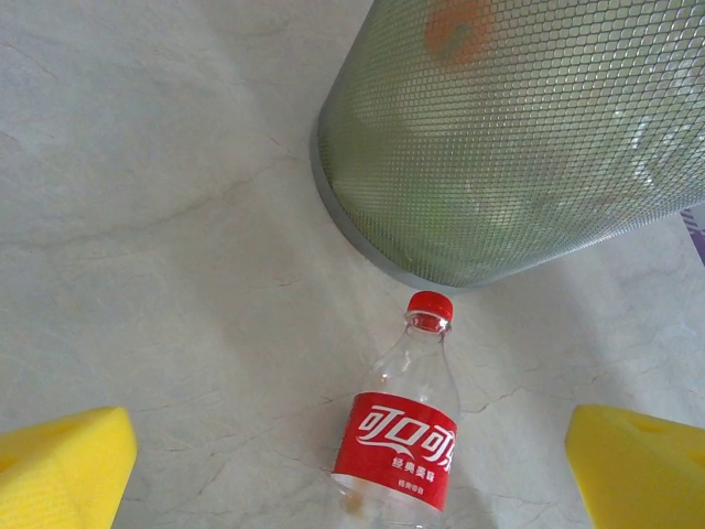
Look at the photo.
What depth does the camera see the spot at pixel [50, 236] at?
23.4 centimetres

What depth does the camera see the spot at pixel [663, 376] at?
43.9 centimetres

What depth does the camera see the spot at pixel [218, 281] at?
26.7 centimetres

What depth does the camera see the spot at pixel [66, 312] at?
22.4 centimetres

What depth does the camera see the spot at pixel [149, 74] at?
30.1 centimetres

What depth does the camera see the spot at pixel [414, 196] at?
26.0 centimetres

